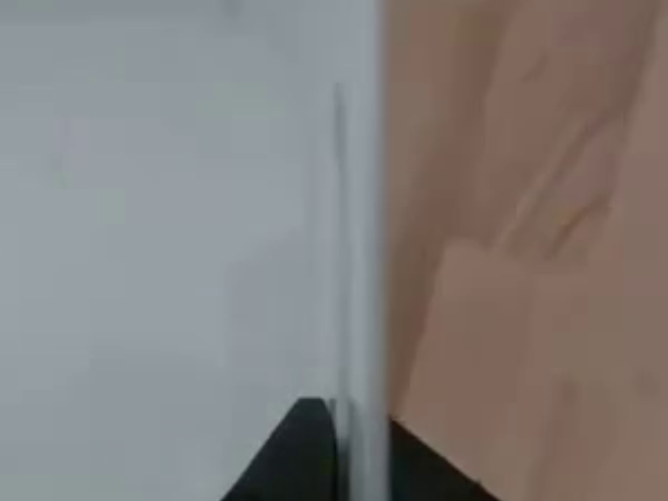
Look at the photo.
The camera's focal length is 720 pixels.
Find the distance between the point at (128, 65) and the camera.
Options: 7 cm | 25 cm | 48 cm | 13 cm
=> 25 cm
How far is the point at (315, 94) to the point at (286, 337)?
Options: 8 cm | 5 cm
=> 8 cm
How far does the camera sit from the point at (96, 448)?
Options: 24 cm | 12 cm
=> 24 cm
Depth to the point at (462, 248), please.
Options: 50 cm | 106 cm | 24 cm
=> 24 cm
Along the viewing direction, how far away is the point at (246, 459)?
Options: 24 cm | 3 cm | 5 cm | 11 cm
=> 24 cm
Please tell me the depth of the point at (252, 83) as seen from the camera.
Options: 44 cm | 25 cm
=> 25 cm
